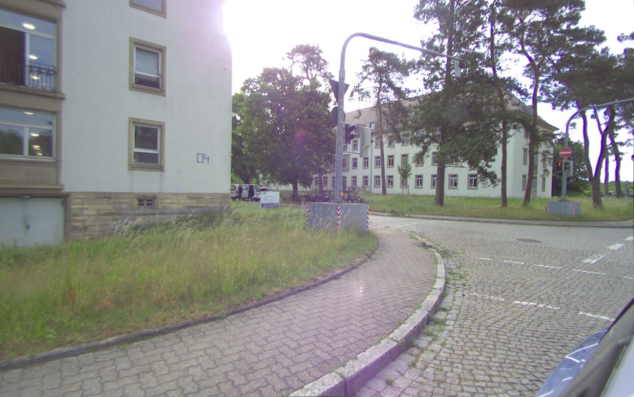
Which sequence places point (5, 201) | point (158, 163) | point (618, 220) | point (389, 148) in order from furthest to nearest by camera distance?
1. point (389, 148)
2. point (618, 220)
3. point (158, 163)
4. point (5, 201)

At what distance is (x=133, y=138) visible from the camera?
15.0 m

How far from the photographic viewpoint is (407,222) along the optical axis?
1594 centimetres

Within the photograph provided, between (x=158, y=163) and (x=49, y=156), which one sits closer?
(x=49, y=156)

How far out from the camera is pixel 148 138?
18.0 m

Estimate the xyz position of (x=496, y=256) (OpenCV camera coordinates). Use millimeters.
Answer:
(4569, 1491, 8166)

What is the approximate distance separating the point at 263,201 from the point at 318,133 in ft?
42.4

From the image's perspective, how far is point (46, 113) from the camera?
510 inches

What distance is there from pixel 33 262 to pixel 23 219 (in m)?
10.5

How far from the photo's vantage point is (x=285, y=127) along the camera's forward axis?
3009 cm

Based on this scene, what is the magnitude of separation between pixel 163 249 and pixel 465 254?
7285 millimetres

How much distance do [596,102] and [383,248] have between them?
2024cm

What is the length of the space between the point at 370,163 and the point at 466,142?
1671 inches

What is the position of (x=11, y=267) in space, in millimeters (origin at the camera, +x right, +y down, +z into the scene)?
(-4648, 1076, 5055)

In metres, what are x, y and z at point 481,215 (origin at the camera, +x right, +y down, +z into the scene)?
(10.11, 1.17, 19.57)

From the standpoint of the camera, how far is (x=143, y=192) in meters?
15.1

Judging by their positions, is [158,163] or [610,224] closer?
[158,163]

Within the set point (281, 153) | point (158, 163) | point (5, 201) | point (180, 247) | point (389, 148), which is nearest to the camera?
point (180, 247)

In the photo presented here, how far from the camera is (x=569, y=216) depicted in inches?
753

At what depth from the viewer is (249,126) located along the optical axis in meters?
32.1

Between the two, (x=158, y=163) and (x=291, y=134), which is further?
(x=291, y=134)

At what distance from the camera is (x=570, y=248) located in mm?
9104

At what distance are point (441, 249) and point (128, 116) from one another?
1388cm
